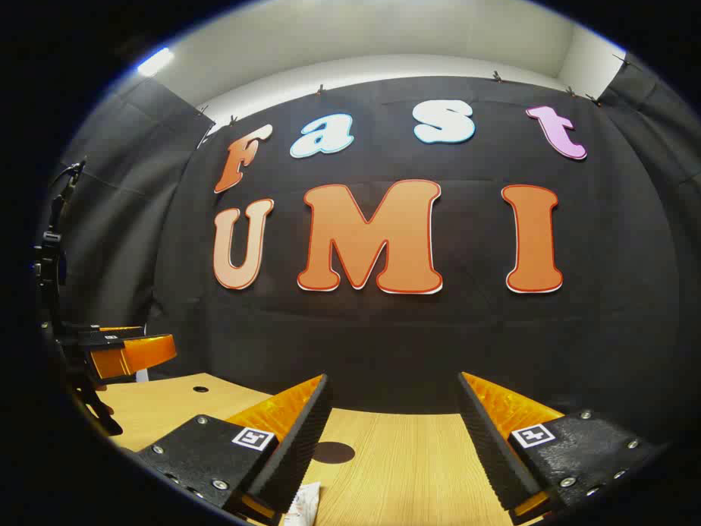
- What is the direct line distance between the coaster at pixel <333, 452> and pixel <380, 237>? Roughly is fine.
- 547 mm
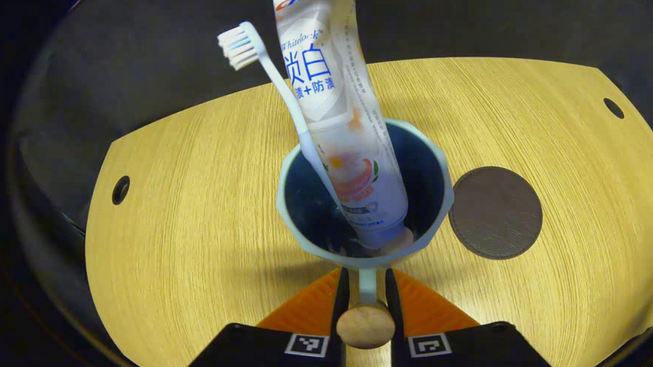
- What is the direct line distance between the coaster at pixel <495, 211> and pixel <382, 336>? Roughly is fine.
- 175 mm
